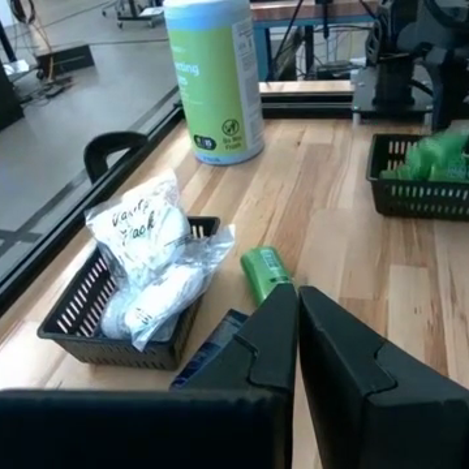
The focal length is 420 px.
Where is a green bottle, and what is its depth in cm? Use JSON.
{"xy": [262, 266], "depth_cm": 40.0}
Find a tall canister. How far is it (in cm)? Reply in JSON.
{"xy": [207, 24], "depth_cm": 49.9}
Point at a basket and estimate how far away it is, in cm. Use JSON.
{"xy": [68, 326], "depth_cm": 35.3}
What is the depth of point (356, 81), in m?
0.753
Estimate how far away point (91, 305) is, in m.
0.383
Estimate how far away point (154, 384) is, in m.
0.340
